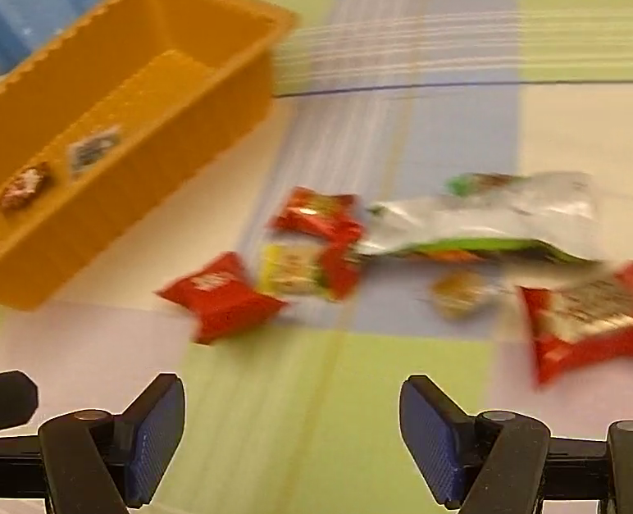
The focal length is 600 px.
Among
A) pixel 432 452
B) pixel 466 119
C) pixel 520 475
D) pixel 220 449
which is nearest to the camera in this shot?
pixel 520 475

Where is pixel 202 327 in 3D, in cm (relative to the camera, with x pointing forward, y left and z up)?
(28.2, 5.3, -3.3)

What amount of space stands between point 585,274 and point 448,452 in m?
0.183

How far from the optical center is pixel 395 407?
0.254m

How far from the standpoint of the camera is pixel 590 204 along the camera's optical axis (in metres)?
0.274

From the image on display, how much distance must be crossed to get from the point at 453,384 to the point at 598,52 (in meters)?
0.238

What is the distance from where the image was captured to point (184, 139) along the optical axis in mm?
360

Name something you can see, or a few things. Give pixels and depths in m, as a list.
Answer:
- orange tray (211, 2): 0.403 m
- silver-green wrapper (490, 219): 0.271 m

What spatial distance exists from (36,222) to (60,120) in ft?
0.660

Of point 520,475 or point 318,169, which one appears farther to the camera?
point 318,169

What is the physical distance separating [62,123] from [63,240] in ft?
0.585

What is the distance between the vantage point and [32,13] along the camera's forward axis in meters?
1.077

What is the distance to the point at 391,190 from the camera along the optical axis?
33.0 cm

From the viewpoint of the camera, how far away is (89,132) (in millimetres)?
465

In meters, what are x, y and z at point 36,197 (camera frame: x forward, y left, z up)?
(0.433, 0.213, 0.044)

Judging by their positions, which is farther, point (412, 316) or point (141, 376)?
point (141, 376)

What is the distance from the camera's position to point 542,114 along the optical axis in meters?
0.329

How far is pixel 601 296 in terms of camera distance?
22.2 centimetres
